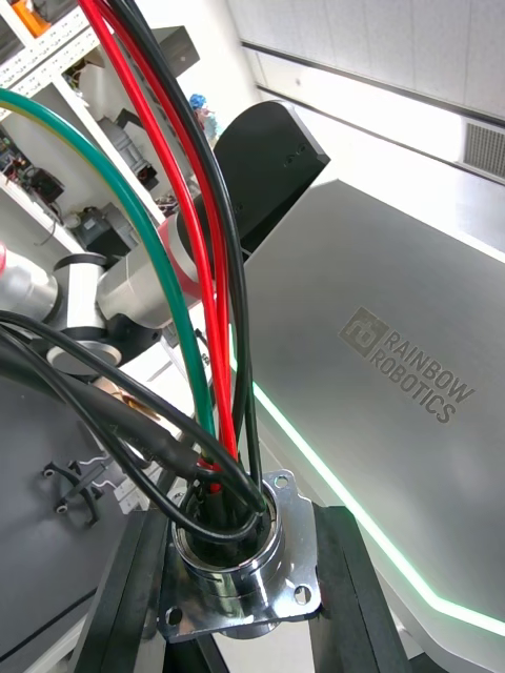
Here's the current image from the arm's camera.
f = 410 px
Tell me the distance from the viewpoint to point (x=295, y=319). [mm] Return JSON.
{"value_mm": 208}
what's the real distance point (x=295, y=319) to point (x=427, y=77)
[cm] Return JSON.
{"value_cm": 259}
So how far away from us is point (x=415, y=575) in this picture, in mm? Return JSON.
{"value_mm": 141}
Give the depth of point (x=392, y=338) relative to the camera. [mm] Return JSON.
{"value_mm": 170}
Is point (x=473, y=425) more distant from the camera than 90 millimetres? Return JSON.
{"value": true}
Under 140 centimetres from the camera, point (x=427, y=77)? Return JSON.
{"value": false}
